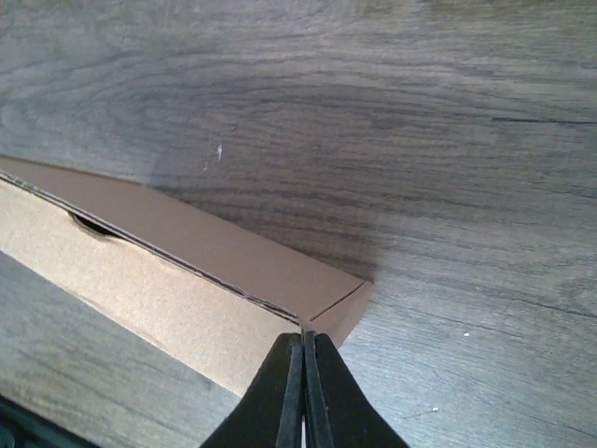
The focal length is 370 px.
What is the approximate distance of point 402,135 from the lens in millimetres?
234

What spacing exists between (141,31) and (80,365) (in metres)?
0.301

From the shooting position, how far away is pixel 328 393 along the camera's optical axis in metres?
0.063

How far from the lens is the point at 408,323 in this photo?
0.226 m

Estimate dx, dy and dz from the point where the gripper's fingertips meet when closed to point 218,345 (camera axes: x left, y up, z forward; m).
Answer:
(0.026, -0.004, 0.020)

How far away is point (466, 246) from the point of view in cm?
21.7

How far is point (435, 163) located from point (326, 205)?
75 millimetres

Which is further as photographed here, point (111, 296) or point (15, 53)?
point (15, 53)

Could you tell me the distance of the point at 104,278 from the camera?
13.6 cm

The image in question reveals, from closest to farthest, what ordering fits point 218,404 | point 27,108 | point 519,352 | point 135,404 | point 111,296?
point 111,296
point 519,352
point 218,404
point 135,404
point 27,108

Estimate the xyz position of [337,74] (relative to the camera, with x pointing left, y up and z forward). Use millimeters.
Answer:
(-28, 104, 252)

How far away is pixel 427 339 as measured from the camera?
0.221m

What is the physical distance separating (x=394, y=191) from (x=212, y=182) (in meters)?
0.138

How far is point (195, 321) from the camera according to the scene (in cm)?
12.0

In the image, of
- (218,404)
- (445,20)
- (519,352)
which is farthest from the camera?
(218,404)

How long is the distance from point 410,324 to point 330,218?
8.4 centimetres

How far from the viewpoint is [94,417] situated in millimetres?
311

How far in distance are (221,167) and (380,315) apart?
158mm

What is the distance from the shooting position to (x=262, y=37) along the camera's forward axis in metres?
0.275

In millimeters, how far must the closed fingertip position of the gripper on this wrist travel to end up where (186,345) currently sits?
46

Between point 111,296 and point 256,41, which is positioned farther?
point 256,41

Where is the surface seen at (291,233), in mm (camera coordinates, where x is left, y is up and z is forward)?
(4, -7, 257)

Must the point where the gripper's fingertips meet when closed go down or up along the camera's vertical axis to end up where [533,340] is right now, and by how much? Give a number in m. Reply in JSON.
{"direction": "down", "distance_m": 0.031}

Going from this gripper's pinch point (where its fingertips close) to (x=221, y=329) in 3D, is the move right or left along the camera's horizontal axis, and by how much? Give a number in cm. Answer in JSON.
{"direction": "left", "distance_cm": 2.6}

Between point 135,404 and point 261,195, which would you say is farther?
point 135,404

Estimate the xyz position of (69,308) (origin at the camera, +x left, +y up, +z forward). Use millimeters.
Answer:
(207, -77, 328)

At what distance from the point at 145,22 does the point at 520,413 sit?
1.316 ft
